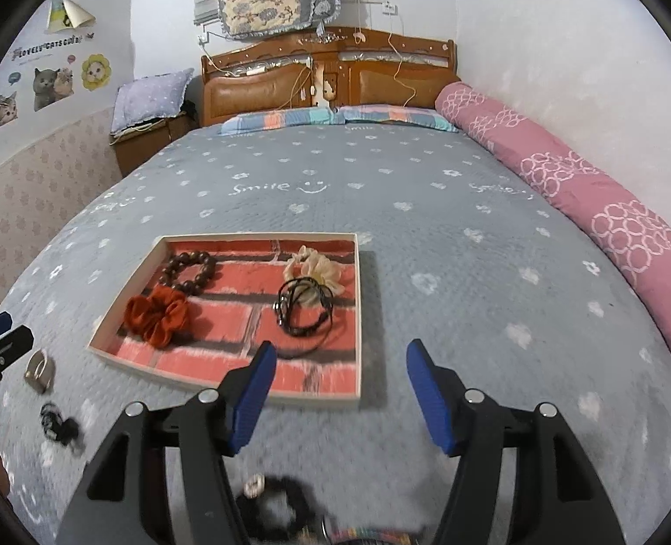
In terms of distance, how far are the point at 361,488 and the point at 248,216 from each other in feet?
1.545

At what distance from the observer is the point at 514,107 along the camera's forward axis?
890mm

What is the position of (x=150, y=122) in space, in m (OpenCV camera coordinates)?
(-1.261, -1.016, 1.284)

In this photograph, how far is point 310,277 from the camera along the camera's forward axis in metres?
0.315

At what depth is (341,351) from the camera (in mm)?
270

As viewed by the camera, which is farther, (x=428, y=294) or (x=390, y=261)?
(x=390, y=261)

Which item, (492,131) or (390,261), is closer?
(390,261)

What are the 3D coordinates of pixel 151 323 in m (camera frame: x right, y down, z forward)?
(-0.217, 0.060, 0.258)

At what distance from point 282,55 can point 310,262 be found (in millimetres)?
1807

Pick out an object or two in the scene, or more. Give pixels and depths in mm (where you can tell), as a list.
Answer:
- orange scrunchie (159, 315): 269 mm
- cream scrunchie (315, 270): 326 mm
- black cord bracelet (302, 311)
- shallow tray (358, 317): 264 mm
- metal ring (38, 369)
- black scrunchie (273, 505)

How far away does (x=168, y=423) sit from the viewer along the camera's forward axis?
6.3cm

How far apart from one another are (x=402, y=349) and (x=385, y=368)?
2.9cm

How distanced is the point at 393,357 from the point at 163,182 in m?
0.867

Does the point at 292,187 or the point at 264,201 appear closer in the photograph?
the point at 264,201

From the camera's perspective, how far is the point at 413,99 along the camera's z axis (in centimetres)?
139.0

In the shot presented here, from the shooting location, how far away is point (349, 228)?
449 mm

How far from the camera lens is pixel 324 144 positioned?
2.982 ft

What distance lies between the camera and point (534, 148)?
25.83 inches
